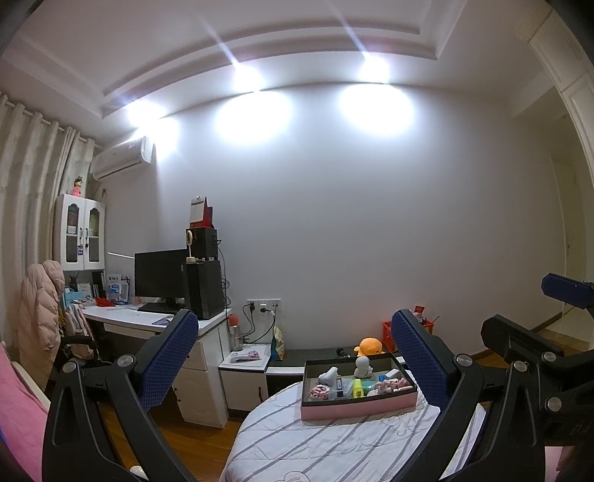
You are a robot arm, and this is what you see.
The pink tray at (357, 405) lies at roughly 42.1 cm from the camera.
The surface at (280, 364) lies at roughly 134.7 cm from the camera.
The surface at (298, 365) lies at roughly 131.3 cm from the camera.
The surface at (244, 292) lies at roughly 164.7 cm from the camera.
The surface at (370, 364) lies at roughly 63.6 cm from the camera.
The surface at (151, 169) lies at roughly 181.4 cm from the camera.
